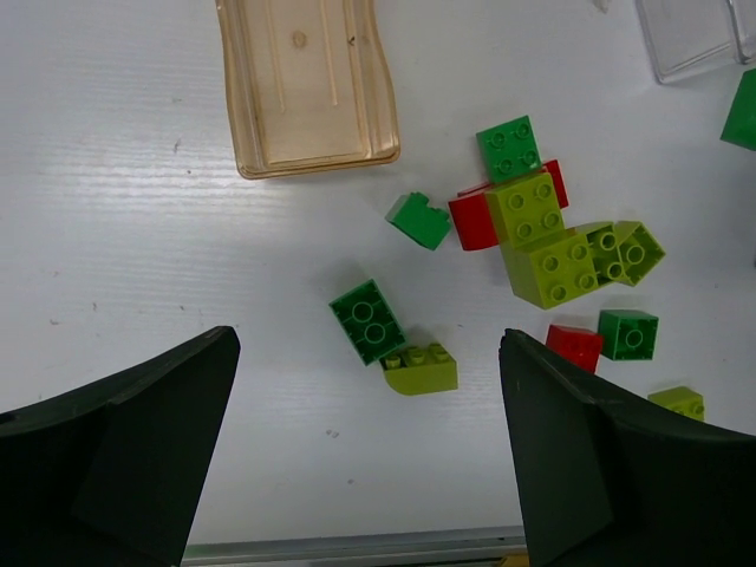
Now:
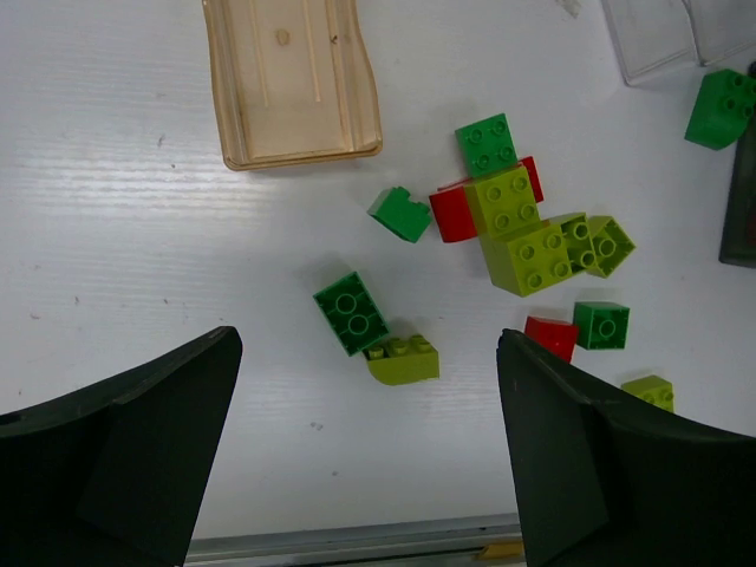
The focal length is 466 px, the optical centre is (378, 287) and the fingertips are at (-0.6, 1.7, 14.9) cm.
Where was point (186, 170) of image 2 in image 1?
[201, 176]
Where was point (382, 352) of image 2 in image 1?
[399, 361]
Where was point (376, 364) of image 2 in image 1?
[393, 374]
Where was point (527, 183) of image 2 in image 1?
[551, 190]
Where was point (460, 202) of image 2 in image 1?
[480, 209]
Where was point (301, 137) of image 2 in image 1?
[318, 142]
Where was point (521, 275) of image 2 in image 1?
[544, 287]
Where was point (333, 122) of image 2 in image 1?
[350, 126]
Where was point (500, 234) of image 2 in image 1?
[522, 243]
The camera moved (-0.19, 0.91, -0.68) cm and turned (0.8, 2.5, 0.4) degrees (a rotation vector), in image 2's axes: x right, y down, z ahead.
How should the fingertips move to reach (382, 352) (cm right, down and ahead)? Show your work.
Same point in image 1: (399, 361)
Lens distortion: small
Corrected for the turn = (399, 361) rotated by (-0.8, -2.5, -0.4) degrees = (379, 368)
Disparity in y = 368 - 352 = 16 px
Pixels from centre = 368 - 287 = 81 px
Depth = (focal length * move down - pixels from centre * move ahead) / disparity = (466 * 0.91 - 81 * (-0.68)) / 16 = (424.06 - (-55.08)) / 16 = 479.14 / 16 = 29.9 cm
Right of the camera = (x - centre x) * depth / focal length = (382 - 378) * 29.9 / 466 = 0.3 cm
Down from the camera = (y - centre y) * depth / focal length = (352 - 287) * 29.9 / 466 = 4.2 cm
From the fingertips = (right, down, depth) - fingertips = (0.3, 4.2, 29.9) - (-0.6, 1.7, 14.9) = (0.9, 2.5, 15.0) cm
Would the fingertips close on that exact spot? no
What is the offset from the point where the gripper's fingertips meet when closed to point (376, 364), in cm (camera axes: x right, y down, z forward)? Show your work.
Same point in image 1: (393, 374)
Lens distortion: small
Corrected for the turn = (393, 374) rotated by (-0.8, -2.5, -0.4) degrees = (373, 381)
Disparity in y = 381 - 364 = 17 px
Pixels from centre = 381 - 287 = 94 px
Depth = (focal length * move down - pixels from centre * move ahead) / disparity = (466 * 0.91 - 94 * (-0.68)) / 17 = (424.06 - (-63.92)) / 17 = 487.98 / 17 = 28.7 cm
Right of the camera = (x - centre x) * depth / focal length = (376 - 378) * 28.7 / 466 = -0.1 cm
Down from the camera = (y - centre y) * depth / focal length = (364 - 287) * 28.7 / 466 = 4.7 cm
From the fingertips = (right, down, depth) - fingertips = (-0.1, 4.7, 28.7) - (-0.6, 1.7, 14.9) = (0.5, 3.0, 13.8) cm
Would the fingertips close on that exact spot? no
